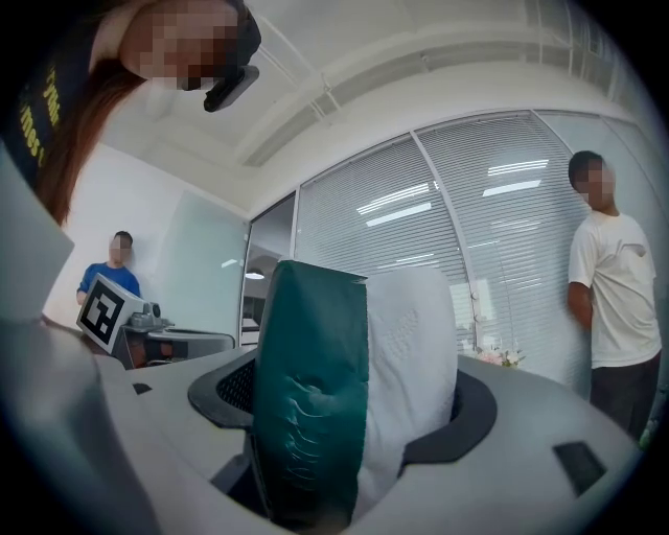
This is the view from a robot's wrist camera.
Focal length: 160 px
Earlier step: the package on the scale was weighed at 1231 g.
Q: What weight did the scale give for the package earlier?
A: The scale gave a weight of 1231 g.
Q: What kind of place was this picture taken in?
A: It looks like an indoor room, perhaps an office or lab, with glass partitions and blinds.
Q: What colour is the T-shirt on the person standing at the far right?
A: The T-shirt is white.
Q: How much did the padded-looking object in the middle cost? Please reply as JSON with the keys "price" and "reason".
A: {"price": null, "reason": "The price can't be told from the photo."}
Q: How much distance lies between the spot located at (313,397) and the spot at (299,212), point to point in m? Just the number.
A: 1.39
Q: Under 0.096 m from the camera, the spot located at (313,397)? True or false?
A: True
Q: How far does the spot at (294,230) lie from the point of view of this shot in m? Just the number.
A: 1.25
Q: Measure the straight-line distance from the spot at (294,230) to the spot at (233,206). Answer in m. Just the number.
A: 1.08
